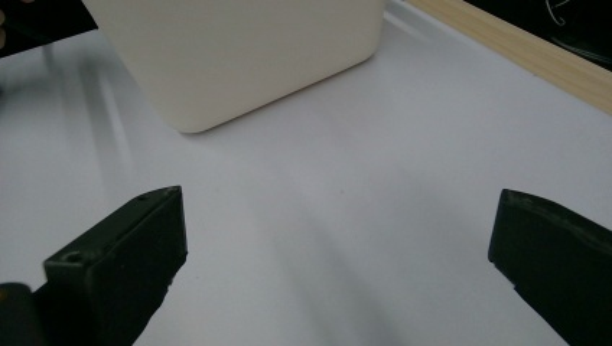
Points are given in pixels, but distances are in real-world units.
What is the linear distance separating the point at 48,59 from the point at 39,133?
14.0cm

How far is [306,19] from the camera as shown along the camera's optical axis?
26.1 centimetres

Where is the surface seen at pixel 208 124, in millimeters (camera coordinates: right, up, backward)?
(-90, 46, -294)

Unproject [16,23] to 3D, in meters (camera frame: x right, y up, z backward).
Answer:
(-0.361, 0.189, -0.392)

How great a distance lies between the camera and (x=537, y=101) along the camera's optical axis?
0.30 meters

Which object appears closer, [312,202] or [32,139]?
[312,202]

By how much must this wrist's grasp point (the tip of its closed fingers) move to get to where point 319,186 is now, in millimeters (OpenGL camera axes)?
(3, -2, -146)

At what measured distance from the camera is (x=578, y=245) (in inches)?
2.40

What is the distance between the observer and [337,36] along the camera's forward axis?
0.29 m

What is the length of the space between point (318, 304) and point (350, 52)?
241 millimetres

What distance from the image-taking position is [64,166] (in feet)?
0.96

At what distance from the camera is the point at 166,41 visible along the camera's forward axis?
219mm

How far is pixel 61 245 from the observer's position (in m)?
0.25

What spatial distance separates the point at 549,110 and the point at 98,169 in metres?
0.42

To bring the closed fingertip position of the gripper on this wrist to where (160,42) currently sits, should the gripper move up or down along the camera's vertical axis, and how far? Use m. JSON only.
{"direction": "up", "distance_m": 0.100}

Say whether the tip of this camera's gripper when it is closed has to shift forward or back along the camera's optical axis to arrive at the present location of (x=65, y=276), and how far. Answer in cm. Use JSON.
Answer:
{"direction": "back", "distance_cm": 6.0}

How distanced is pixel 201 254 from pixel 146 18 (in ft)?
0.54

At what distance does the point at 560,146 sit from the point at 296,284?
25.1cm

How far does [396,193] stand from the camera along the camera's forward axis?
0.817 ft

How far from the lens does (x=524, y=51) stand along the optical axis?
37.5cm

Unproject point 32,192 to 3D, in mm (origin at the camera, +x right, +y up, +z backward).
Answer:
(-245, -17, -280)

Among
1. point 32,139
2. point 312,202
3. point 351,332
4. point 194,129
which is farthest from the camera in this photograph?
point 32,139

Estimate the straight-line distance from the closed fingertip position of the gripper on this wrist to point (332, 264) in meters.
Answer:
0.12

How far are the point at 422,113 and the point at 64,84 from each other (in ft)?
1.33

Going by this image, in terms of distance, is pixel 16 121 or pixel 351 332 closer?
pixel 351 332

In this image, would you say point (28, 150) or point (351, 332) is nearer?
point (351, 332)

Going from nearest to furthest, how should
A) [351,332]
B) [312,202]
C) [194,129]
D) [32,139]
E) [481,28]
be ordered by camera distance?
[351,332] → [312,202] → [194,129] → [32,139] → [481,28]
